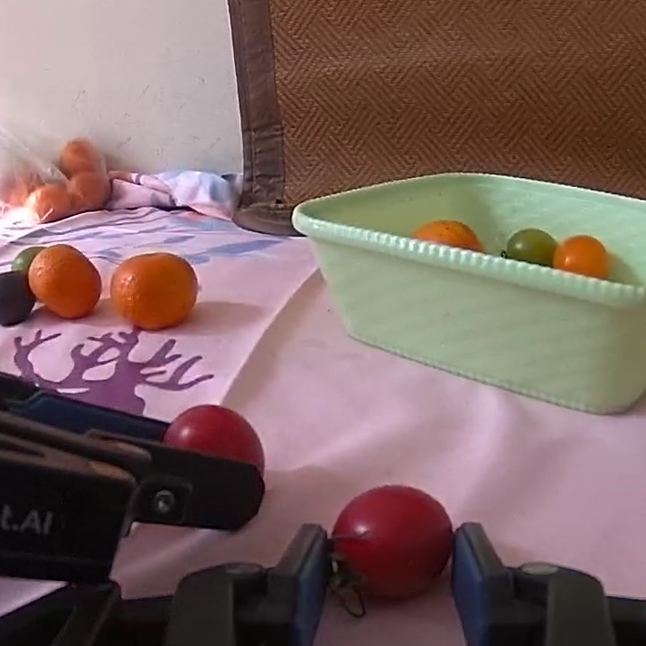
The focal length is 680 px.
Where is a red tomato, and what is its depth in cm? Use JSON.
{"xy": [394, 533], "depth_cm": 13.3}
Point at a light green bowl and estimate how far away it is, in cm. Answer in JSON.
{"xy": [575, 341], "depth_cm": 21.6}
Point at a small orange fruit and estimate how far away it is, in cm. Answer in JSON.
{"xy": [585, 256], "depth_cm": 32.6}
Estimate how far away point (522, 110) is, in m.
0.466
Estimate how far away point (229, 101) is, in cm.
52.4
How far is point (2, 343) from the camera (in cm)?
27.4
